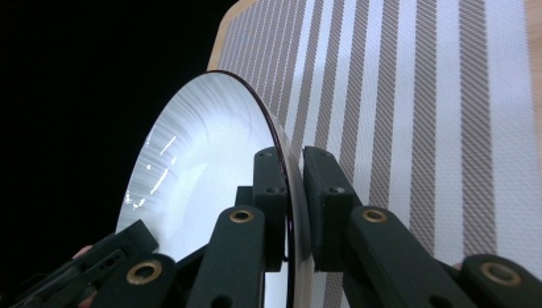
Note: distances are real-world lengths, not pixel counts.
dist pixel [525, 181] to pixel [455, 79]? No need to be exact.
approximately 6 centimeters
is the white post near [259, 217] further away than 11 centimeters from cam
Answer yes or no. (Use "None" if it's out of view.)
None
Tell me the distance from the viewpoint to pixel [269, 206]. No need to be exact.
approximately 8 centimeters
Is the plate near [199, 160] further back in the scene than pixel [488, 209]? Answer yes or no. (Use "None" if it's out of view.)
yes
